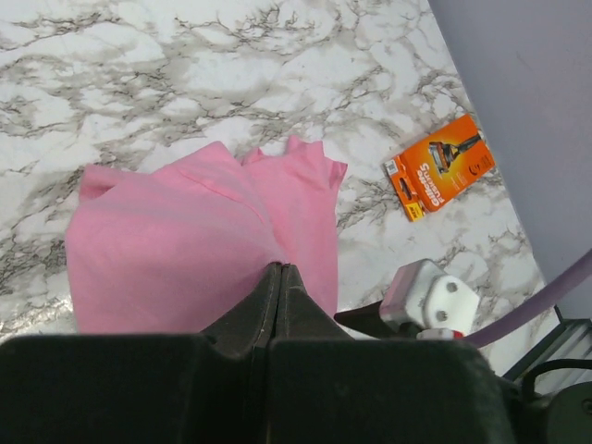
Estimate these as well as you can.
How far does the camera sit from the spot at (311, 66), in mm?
507 mm

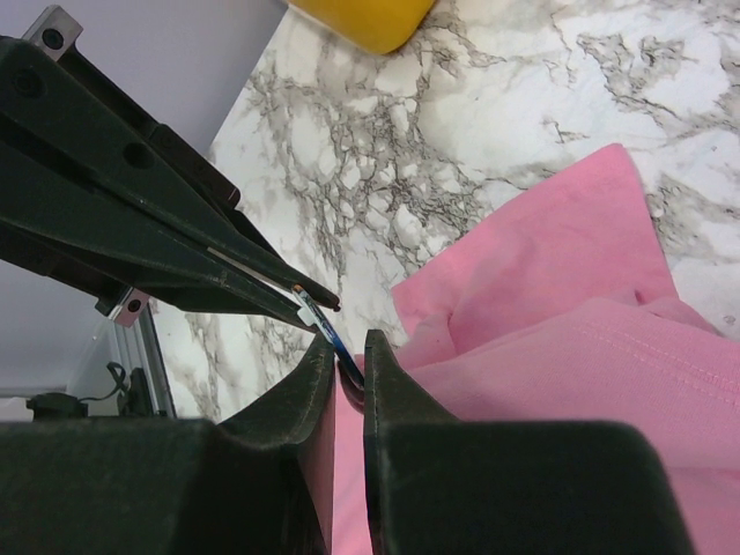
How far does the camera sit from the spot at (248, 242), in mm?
155 mm

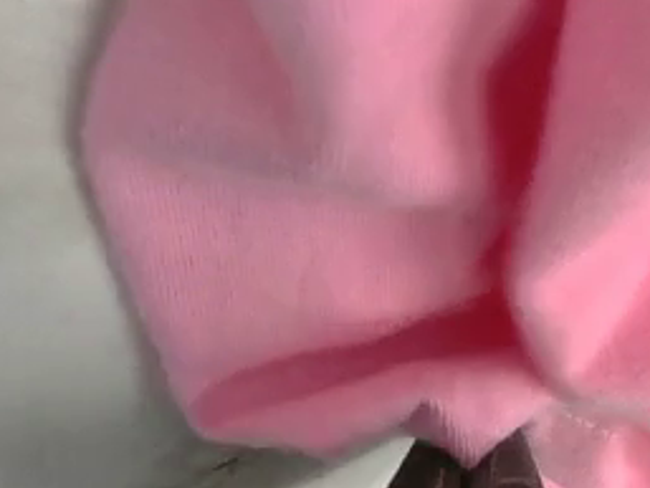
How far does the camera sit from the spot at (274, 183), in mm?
107 mm

